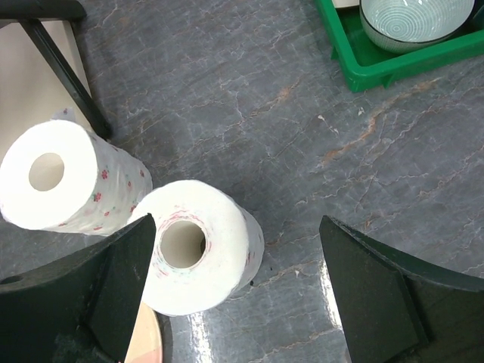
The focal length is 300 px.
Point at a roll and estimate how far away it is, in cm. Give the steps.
Pixel: (209, 243)
Edges: (187, 180), (209, 308)
Span in pixels = √((209 − 187)² + (308 − 180)²) = 130 px
True span ≈ 10.3 cm
Distance = focal length × true span ÷ span in pixels = 300 × 10.3 ÷ 130 = 23.8 cm
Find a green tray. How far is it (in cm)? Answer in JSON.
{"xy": [368, 67], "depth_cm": 30.2}
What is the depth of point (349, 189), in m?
0.338
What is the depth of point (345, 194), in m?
0.337
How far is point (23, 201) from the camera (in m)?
0.275
